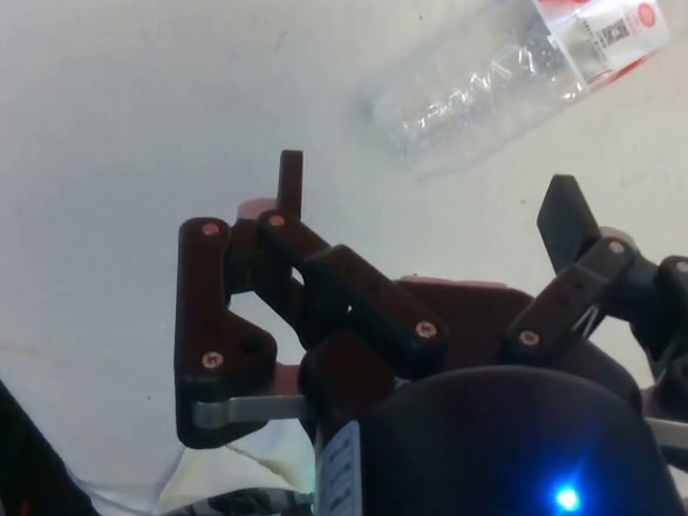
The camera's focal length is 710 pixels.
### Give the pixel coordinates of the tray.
not in this picture

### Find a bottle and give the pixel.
(525, 70)

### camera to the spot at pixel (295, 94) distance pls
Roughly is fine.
44 cm

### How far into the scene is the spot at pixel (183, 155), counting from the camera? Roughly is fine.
47 cm

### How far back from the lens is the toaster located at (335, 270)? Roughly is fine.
not in view

